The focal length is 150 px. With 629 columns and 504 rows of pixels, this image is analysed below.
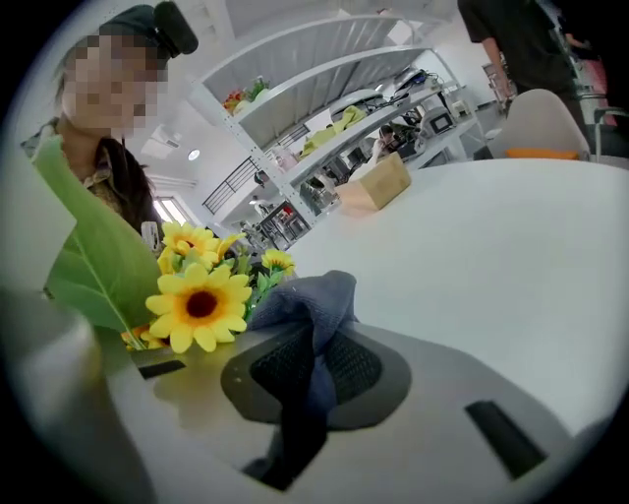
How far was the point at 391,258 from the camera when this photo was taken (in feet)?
0.598

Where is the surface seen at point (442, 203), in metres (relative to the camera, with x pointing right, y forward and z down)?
(0.188, 0.184, -0.066)

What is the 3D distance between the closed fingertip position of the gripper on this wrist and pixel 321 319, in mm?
27

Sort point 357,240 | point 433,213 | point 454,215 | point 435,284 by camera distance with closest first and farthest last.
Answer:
1. point 435,284
2. point 454,215
3. point 433,213
4. point 357,240

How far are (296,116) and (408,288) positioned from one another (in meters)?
1.426

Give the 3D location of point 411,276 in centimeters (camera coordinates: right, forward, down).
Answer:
(9.7, 14.1, 3.1)

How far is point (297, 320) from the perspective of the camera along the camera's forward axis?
9.5 cm

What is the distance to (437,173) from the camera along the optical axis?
252mm

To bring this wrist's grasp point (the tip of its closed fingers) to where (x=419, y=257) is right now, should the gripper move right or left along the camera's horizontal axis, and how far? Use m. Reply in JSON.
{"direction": "right", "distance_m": 0.121}

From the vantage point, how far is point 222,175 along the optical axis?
559.8 centimetres

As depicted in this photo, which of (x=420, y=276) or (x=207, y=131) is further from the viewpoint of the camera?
(x=207, y=131)

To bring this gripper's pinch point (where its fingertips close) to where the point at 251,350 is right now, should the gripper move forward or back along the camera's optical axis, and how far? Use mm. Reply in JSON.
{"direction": "back", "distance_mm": 39}

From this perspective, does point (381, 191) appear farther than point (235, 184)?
No

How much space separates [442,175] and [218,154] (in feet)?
25.777

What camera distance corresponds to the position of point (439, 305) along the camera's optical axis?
0.324 ft

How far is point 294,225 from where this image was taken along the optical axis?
11.007ft

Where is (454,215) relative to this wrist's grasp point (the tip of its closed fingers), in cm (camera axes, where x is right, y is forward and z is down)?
(18.3, 4.5, -9.4)

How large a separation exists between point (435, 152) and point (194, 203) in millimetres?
8070

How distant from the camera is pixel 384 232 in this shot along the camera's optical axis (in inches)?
9.29

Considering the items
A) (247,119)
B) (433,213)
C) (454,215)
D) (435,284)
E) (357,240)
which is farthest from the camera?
(247,119)

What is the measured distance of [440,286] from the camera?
109 millimetres

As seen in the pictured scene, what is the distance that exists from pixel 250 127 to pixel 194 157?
700.0cm

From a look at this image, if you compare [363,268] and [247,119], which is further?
[247,119]

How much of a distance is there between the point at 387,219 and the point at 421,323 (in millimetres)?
205

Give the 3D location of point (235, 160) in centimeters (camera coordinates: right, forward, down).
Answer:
(-373.5, 552.9, -379.0)

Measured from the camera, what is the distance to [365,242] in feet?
0.842

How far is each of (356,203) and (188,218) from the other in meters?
7.249
